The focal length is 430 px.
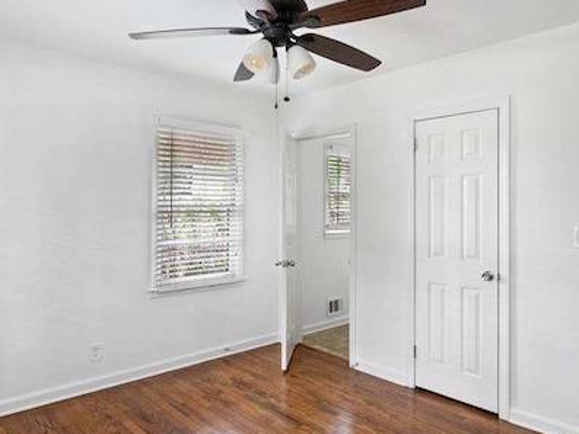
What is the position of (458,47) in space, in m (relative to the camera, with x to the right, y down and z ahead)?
(1.19, -1.19, 3.08)

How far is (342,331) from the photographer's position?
16.2ft

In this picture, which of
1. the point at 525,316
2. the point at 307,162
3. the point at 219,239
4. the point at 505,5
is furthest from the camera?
the point at 307,162

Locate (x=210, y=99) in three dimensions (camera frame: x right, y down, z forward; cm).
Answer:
(-75, -110, 406)

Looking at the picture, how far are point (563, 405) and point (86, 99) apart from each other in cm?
390

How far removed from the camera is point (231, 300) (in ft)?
13.9

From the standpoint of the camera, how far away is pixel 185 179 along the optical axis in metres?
3.84

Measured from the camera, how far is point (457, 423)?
9.56 ft

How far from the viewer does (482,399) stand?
10.1 ft

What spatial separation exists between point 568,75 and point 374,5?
167cm

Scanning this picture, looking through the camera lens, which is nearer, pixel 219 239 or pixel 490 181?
pixel 490 181

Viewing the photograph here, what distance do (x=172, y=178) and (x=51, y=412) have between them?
198cm

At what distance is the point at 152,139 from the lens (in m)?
3.63

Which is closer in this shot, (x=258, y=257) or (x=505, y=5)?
(x=505, y=5)

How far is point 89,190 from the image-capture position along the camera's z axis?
3298mm

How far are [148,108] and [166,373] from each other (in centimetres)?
227

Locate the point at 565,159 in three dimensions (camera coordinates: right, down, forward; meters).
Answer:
(1.71, -0.36, 2.73)

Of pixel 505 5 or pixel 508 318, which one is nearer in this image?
pixel 505 5

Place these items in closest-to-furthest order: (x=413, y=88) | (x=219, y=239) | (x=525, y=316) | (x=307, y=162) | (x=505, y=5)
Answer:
(x=505, y=5), (x=525, y=316), (x=413, y=88), (x=219, y=239), (x=307, y=162)

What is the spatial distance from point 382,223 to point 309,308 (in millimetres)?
1640

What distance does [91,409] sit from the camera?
9.94ft

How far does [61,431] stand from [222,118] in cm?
284

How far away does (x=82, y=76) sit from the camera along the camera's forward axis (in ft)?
10.7
